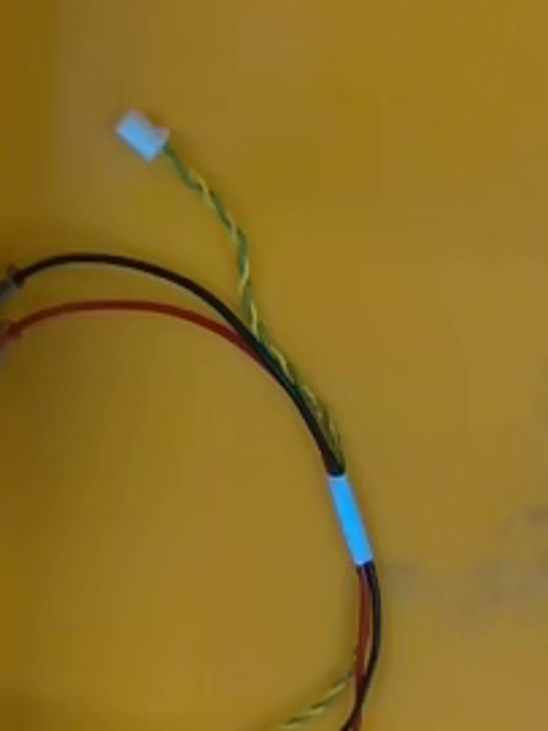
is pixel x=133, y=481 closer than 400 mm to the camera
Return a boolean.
True

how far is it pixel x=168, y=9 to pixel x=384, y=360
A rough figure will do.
79 mm

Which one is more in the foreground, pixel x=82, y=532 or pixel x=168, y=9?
Pixel x=168, y=9

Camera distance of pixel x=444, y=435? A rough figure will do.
219 mm

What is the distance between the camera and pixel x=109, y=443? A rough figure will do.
235 mm

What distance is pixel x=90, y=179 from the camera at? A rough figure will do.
204 mm

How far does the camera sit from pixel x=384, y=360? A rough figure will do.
213 mm

